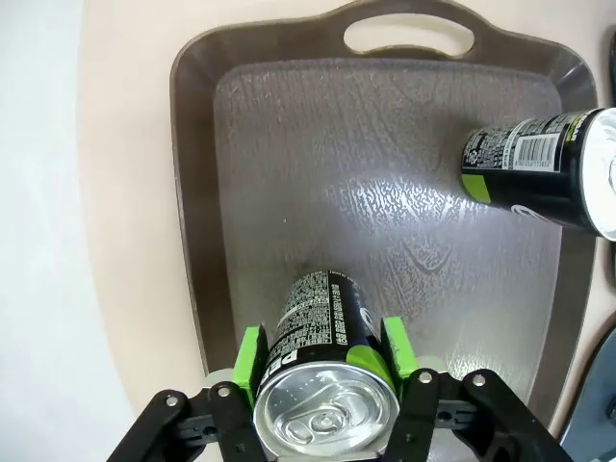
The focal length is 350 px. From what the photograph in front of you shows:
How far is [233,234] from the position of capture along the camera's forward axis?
0.725 ft

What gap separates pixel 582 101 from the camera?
0.606ft

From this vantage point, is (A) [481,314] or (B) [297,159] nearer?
(B) [297,159]

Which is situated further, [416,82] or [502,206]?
[416,82]

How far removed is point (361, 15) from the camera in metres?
0.17

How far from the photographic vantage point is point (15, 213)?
22.2cm

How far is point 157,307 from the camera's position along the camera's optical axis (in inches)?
9.27

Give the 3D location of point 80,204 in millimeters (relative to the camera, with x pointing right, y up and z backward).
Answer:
(-168, 23, -220)

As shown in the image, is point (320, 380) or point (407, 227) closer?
point (320, 380)

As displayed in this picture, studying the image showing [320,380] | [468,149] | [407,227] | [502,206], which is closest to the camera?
[320,380]

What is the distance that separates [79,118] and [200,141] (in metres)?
0.10

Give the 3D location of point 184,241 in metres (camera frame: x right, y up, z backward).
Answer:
(-0.073, -0.003, -0.199)

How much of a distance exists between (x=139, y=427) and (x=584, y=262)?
0.950 feet

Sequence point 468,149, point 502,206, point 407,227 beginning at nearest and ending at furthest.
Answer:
point 502,206 → point 468,149 → point 407,227

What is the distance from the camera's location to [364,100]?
0.20 m

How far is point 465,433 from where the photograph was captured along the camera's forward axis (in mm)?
96

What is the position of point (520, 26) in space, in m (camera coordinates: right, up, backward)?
(0.155, 0.153, -0.188)

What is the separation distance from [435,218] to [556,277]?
0.12 meters

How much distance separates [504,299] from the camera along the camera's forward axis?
23.0 cm

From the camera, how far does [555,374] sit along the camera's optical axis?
231mm

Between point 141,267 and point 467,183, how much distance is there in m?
0.23

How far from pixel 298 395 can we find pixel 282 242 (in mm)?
123

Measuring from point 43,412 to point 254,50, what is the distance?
0.42 meters
